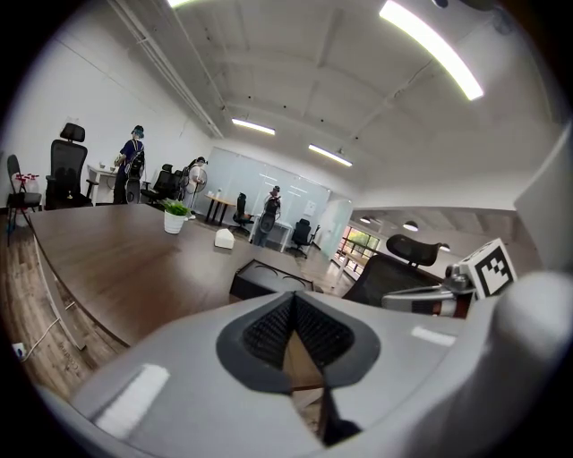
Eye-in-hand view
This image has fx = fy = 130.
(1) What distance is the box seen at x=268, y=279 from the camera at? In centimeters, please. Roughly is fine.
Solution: About 39 centimeters.
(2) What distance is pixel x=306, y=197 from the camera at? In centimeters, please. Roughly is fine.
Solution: About 431 centimeters.
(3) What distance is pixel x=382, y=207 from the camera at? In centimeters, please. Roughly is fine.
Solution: About 320 centimeters.
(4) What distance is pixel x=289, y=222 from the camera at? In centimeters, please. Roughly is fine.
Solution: About 436 centimeters.
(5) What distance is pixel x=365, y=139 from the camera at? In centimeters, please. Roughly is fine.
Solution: About 302 centimeters.
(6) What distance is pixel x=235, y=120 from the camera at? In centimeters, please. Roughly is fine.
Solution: About 289 centimeters.
